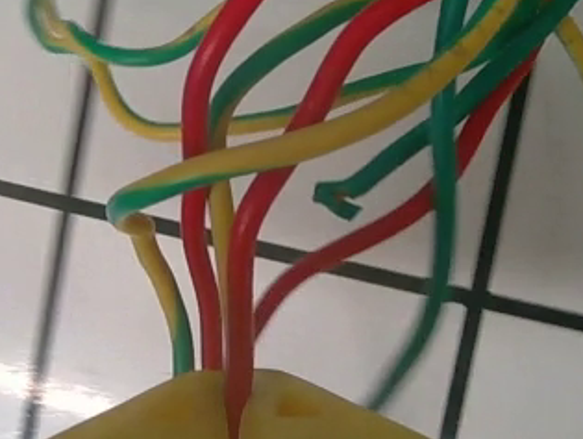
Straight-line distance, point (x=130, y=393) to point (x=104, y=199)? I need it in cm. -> about 4.9 centimetres
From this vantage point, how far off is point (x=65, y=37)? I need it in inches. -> about 6.9 inches
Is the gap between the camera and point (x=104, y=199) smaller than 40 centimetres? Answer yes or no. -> yes
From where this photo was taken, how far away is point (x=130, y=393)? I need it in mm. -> about 183 millimetres
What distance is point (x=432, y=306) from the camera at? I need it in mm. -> about 170 millimetres
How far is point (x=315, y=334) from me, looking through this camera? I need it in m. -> about 0.175 metres
